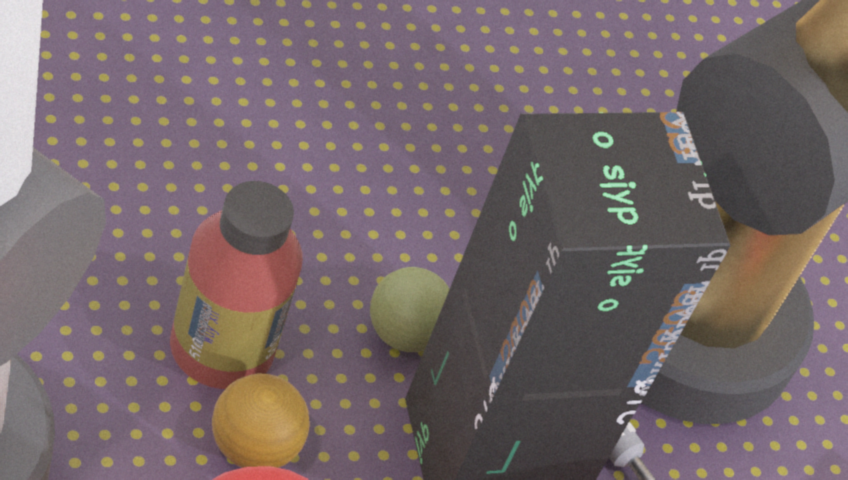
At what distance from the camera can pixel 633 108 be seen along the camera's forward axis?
1095 millimetres

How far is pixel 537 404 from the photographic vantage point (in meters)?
0.84

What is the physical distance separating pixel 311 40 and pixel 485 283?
0.28 m

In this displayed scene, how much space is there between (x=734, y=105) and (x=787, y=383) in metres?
0.19

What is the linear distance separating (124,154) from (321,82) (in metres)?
0.12

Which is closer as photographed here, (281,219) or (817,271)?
(281,219)

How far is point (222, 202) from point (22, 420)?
0.18m

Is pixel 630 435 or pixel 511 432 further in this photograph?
pixel 630 435

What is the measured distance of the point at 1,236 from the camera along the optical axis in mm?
691

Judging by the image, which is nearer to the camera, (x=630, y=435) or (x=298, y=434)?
(x=298, y=434)

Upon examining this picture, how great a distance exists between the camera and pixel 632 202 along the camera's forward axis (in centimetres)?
77.2

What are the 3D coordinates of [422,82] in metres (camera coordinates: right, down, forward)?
(-0.001, -0.083, 1.071)

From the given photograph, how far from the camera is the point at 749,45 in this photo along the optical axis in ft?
2.74

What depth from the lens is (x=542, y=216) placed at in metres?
0.77

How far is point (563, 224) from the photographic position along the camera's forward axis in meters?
0.76

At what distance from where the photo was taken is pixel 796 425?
991mm

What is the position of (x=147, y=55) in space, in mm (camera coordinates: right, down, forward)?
(-141, -94, 1039)

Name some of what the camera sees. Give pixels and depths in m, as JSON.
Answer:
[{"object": "bottle", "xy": [237, 287], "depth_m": 0.871}]
